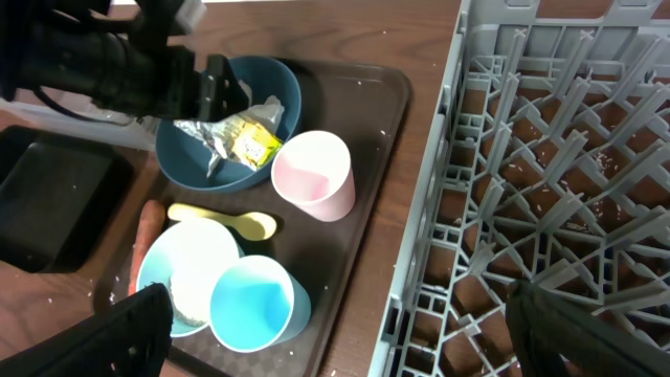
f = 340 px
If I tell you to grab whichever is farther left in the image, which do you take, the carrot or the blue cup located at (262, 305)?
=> the carrot
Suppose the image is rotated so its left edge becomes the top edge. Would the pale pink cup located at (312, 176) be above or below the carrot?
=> below
